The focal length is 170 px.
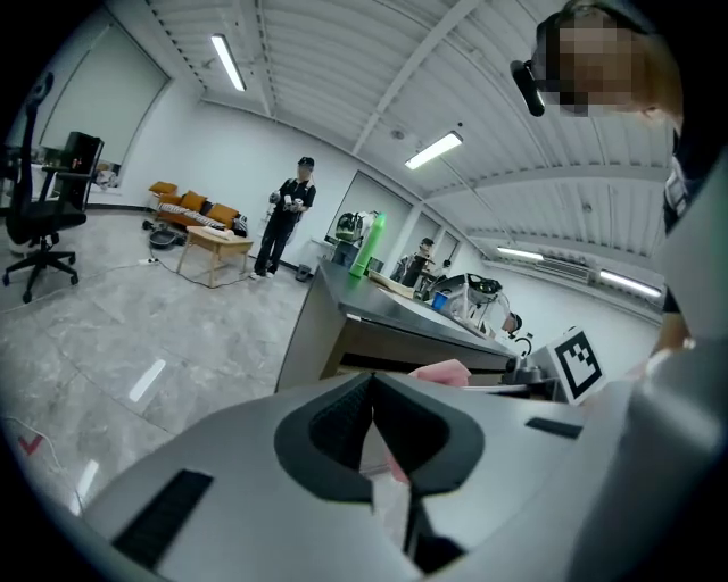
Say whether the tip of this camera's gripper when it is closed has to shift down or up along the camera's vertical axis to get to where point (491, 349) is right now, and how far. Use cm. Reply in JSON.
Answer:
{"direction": "down", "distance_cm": 10.6}

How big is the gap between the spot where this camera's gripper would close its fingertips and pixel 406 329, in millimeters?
148

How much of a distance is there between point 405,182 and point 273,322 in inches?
144.78

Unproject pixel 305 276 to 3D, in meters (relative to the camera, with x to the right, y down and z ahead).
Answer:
(-1.119, -0.250, 3.031)

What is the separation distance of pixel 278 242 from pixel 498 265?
5.379 metres

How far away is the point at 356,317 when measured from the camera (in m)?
0.211

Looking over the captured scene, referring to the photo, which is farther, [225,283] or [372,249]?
[225,283]

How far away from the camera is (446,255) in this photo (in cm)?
436.0

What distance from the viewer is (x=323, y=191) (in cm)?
309.8

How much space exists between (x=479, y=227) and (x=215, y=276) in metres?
5.236

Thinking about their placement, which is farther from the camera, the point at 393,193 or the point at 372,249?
the point at 393,193

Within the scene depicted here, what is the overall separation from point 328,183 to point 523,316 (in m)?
5.339

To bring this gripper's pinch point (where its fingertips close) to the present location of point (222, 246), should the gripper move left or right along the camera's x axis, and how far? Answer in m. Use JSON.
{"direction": "left", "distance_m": 1.319}

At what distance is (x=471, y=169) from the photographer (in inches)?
84.37

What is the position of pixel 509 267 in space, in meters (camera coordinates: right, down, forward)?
(3.878, -0.620, 3.866)

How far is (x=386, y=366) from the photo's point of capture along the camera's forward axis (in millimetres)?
266

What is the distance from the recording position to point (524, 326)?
3171 millimetres

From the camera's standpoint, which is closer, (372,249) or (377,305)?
(377,305)

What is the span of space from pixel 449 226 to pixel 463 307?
166.60 inches

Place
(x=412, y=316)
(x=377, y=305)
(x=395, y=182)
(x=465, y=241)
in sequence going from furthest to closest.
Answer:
(x=465, y=241) → (x=395, y=182) → (x=412, y=316) → (x=377, y=305)

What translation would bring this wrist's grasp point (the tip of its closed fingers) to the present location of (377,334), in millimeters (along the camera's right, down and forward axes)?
(6, 8, 120)

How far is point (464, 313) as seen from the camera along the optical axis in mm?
732

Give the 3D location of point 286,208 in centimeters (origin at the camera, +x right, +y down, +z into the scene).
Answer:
(-99.5, -101.5, 189.0)

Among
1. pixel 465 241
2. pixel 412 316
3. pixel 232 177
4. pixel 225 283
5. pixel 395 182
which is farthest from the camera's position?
pixel 465 241

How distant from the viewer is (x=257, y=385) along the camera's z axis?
750 millimetres

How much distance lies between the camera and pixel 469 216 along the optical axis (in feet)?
11.590

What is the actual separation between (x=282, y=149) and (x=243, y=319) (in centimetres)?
330.7
